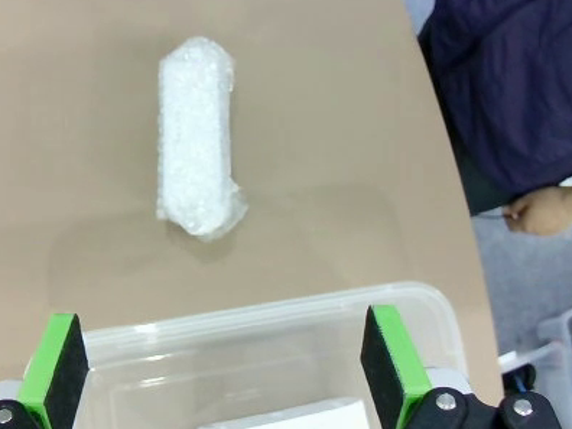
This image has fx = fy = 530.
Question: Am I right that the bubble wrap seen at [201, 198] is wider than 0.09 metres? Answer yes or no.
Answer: no

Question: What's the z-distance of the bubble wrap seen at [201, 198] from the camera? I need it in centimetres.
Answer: 41.1 centimetres

